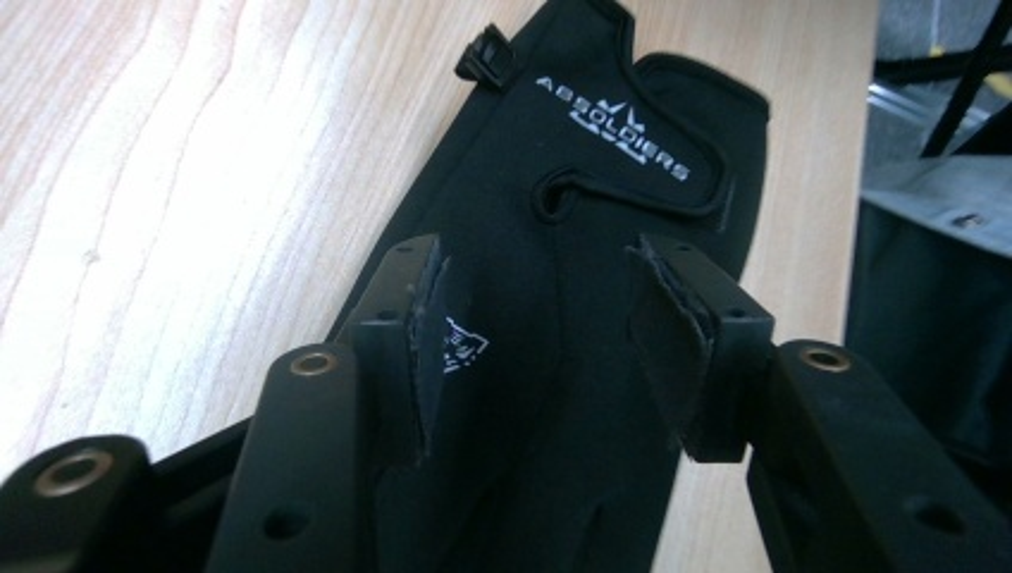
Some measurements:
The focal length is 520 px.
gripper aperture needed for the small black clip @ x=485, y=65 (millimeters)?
~15 millimeters

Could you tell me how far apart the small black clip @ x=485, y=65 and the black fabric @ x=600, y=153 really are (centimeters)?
~4.2 centimeters

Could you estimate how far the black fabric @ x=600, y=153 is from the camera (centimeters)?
~15.4 centimeters

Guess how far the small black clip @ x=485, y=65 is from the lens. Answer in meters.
~0.147 meters

